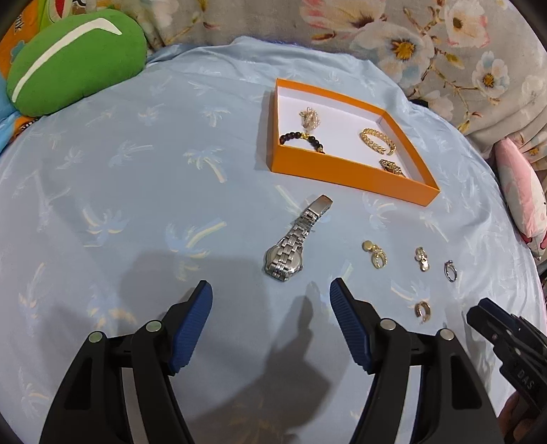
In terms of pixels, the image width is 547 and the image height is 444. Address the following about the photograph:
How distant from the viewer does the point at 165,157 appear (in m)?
0.185

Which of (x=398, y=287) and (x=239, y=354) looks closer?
(x=239, y=354)

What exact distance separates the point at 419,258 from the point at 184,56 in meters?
0.565

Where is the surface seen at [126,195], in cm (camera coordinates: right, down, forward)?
(-12.2, -2.3, 15.1)

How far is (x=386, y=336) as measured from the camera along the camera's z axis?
0.066 m

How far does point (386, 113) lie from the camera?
1.053 feet

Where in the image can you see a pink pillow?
(523, 193)

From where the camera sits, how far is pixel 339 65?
1.214ft

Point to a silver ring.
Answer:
(449, 271)

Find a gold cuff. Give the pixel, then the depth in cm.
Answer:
[378, 140], 29.9 cm

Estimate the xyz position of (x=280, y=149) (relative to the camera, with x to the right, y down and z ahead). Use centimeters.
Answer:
(0.6, -6.2, 17.9)

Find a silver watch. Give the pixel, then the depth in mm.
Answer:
(287,249), 146 mm

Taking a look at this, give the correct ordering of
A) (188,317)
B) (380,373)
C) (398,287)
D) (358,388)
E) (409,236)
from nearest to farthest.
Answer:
(380,373), (188,317), (358,388), (398,287), (409,236)

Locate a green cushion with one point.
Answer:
(75, 58)

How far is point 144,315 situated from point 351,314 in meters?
0.114

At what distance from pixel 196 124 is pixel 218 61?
9.49 inches

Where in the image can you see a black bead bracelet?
(302, 139)

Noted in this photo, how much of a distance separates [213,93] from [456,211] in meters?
0.411

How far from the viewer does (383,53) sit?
1.165 feet

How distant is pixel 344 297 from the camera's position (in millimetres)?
96

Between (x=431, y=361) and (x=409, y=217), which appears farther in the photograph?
(x=409, y=217)

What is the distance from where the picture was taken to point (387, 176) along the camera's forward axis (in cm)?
19.6

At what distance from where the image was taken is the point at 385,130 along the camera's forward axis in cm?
32.3
